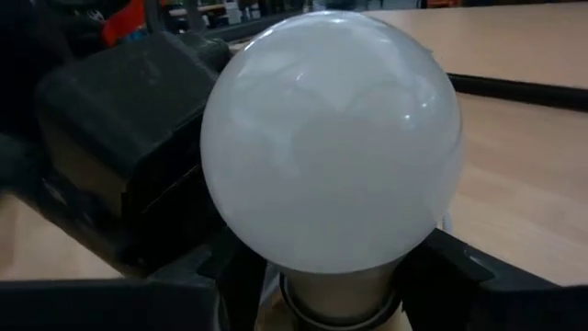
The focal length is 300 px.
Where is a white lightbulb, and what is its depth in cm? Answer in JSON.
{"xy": [332, 138], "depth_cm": 5.8}
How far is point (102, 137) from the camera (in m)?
0.090
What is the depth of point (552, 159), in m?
0.255
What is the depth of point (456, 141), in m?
0.064
